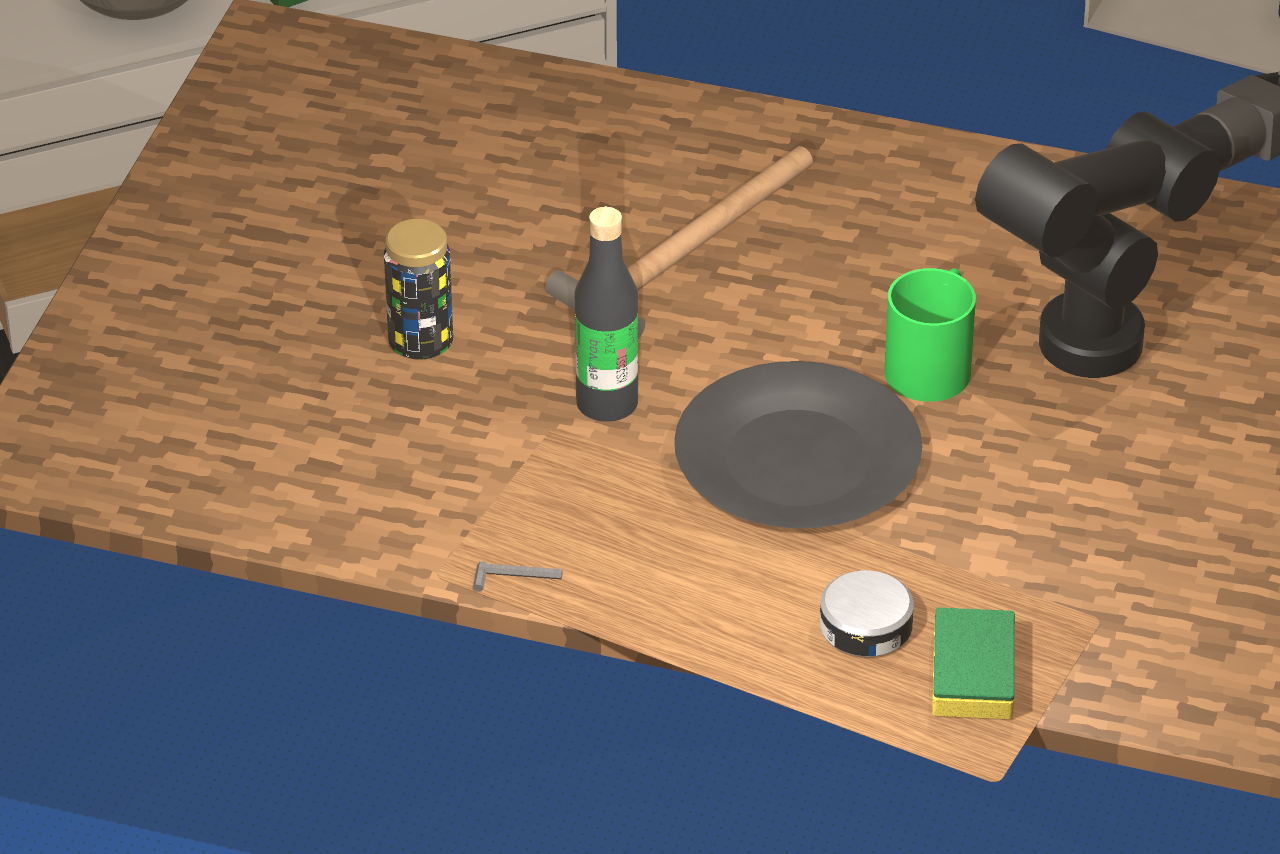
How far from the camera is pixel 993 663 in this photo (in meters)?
4.068

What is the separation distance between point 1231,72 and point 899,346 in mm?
1949

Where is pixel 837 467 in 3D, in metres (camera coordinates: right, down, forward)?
(0.188, 0.039, 4.299)

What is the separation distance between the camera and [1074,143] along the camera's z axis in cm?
605.4

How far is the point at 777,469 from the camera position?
4297 mm

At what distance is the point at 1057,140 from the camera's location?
238.55 inches

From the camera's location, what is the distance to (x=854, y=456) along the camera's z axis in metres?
4.311

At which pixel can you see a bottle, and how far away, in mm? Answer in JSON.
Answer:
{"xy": [606, 325], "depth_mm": 4272}

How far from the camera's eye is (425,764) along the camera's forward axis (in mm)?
5211

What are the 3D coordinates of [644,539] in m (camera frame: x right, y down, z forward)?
(0.004, 0.105, 4.232)

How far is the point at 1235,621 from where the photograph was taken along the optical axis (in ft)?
13.619

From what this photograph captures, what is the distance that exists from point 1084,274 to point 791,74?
1.885m

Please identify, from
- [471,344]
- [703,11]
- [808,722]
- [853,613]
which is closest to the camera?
[853,613]

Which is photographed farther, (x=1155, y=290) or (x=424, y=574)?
(x=1155, y=290)

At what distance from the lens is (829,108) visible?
471.4cm

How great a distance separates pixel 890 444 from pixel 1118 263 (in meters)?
0.277

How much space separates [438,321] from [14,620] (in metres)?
1.186

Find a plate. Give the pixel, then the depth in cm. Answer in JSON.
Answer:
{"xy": [798, 444], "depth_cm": 432.3}

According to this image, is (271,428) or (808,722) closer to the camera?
(271,428)
